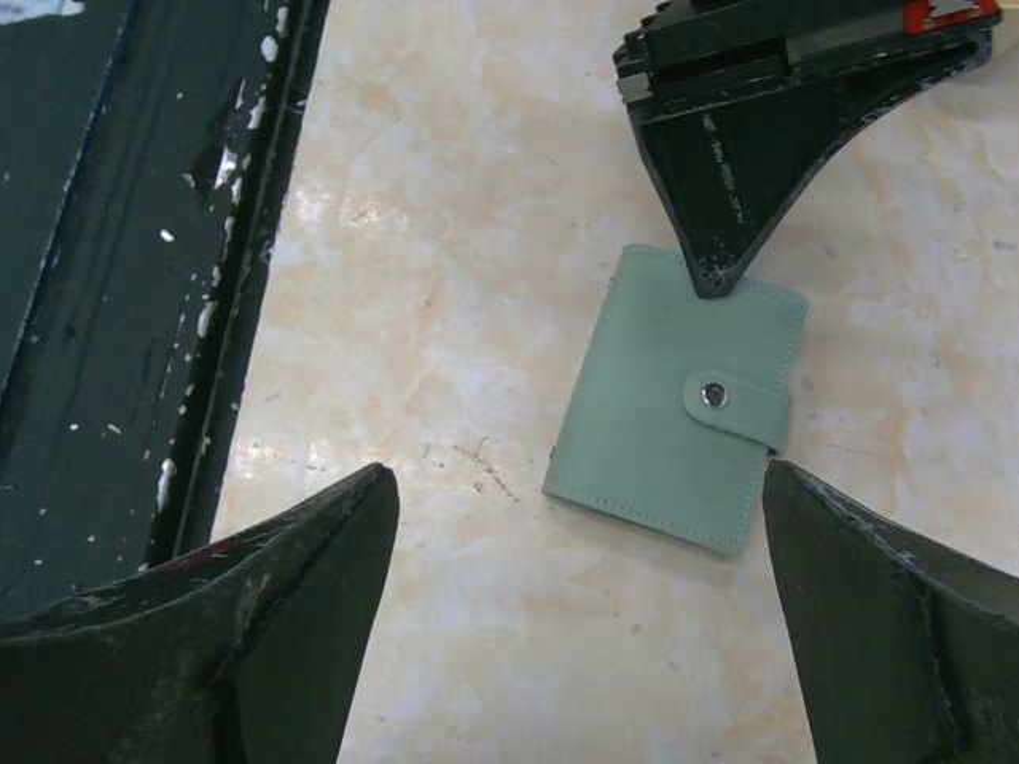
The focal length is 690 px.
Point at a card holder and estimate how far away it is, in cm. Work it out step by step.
Pixel: (674, 428)
Endpoints: (643, 524), (718, 299)
Apparent size = sqrt((718 - 643)^2 + (524 - 299)^2) = 237 px
Real size ≈ 9.1 cm
Depth = focal length * real size / apparent size = 690 * 9.1 / 237 = 26.5 cm
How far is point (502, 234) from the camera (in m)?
0.286
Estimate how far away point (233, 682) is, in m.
0.081
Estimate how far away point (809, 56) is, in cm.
18.0
